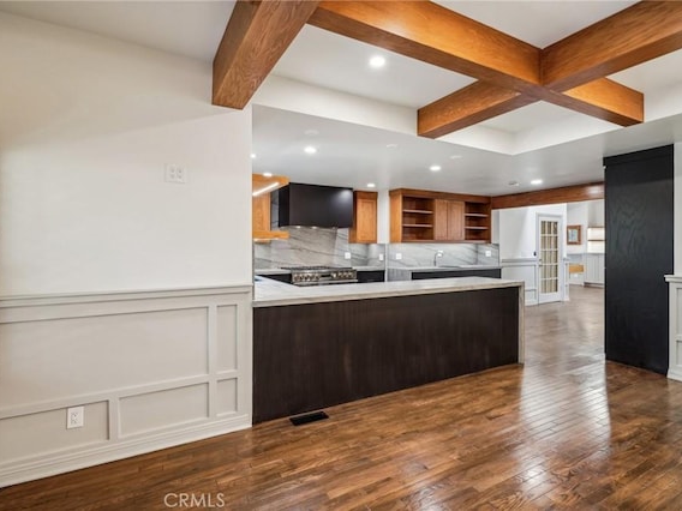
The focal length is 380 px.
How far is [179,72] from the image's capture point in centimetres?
239

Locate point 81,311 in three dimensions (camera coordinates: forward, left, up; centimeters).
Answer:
(213, 148, -32)

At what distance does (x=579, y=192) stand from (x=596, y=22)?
15.5 feet

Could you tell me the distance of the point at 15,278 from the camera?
1.99 meters

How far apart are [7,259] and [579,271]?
13049mm

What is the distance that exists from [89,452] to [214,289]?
3.74 feet

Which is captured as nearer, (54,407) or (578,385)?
(54,407)

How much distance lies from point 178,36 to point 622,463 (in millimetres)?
3559

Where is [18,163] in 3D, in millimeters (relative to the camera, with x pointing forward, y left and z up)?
(1981, 1704, 486)

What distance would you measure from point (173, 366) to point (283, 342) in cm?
75

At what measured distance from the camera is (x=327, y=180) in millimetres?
5721

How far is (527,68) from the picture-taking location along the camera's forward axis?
2.30 metres

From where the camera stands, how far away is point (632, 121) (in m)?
2.99

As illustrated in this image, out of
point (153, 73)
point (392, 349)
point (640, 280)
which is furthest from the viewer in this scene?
point (640, 280)

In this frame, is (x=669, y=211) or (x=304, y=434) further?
(x=669, y=211)

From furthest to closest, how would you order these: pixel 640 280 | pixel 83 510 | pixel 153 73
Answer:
pixel 640 280 → pixel 153 73 → pixel 83 510

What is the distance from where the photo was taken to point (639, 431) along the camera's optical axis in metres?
2.58

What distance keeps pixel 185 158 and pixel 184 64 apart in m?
0.60

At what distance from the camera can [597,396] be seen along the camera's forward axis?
3.20m

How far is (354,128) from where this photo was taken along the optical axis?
3202 mm

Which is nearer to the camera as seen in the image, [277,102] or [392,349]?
[277,102]

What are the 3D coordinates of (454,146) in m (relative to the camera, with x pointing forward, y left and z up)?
(3.80, -1.14, 1.09)

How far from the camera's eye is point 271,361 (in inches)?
108
